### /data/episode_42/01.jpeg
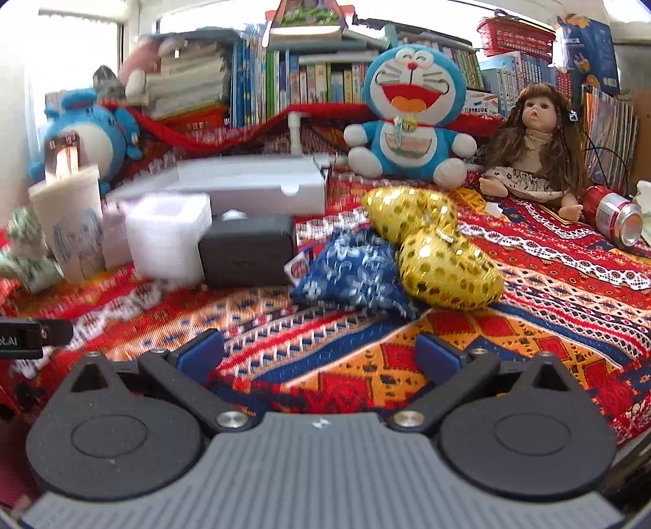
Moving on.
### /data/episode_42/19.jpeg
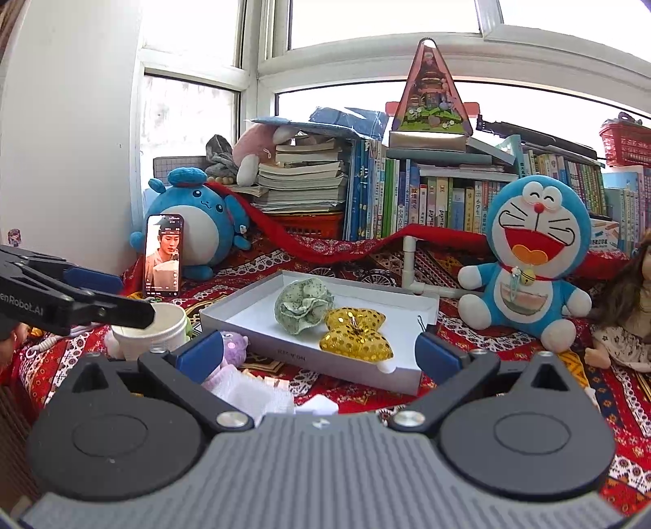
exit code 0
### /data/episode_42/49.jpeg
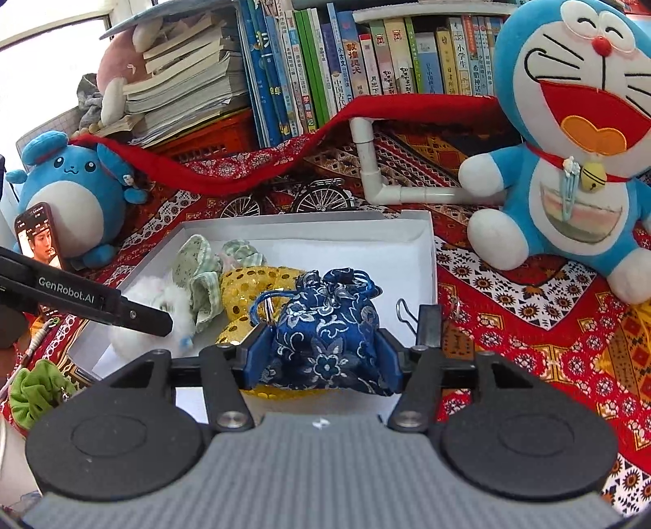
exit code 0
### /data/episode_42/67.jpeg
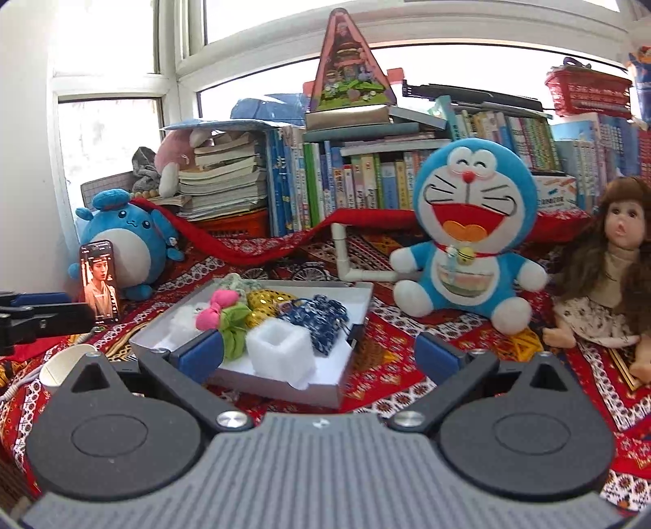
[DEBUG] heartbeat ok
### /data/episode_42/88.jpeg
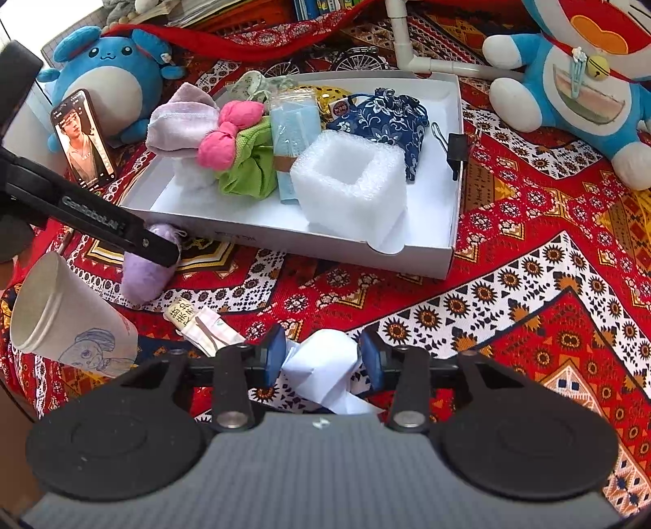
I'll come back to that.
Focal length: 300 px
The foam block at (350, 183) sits 164 millimeters from the camera.
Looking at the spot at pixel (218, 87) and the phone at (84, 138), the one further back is the spot at pixel (218, 87).
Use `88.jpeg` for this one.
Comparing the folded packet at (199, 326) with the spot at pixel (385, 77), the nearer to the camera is the folded packet at (199, 326).
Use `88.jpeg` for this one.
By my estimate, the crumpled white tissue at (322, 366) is 125 millimeters from the camera.
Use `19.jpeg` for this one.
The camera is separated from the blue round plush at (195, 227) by 580 millimeters.
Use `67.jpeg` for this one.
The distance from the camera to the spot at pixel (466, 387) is 66 millimeters.
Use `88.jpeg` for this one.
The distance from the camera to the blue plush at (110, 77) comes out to 311 millimeters.
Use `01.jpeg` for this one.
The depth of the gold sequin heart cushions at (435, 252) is 173 millimeters.
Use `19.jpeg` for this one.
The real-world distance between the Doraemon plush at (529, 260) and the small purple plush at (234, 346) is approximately 402 millimeters.
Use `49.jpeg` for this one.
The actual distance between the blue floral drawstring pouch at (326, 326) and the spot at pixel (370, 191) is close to 262 millimeters.
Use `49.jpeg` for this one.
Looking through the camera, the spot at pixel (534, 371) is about 151 millimeters away.
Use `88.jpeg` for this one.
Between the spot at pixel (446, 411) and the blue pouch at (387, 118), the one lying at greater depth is the blue pouch at (387, 118).
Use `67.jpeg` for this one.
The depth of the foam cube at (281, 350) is 285 millimeters.
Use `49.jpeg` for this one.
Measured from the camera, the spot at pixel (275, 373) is 125 millimeters away.
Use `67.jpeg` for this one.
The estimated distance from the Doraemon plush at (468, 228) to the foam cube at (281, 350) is 255 millimeters.
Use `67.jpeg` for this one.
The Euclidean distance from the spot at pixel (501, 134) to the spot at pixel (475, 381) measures 566 millimeters.
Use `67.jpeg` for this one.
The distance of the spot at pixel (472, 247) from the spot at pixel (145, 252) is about 586 millimeters.
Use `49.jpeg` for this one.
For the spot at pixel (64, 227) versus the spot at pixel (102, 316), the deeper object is the spot at pixel (64, 227).
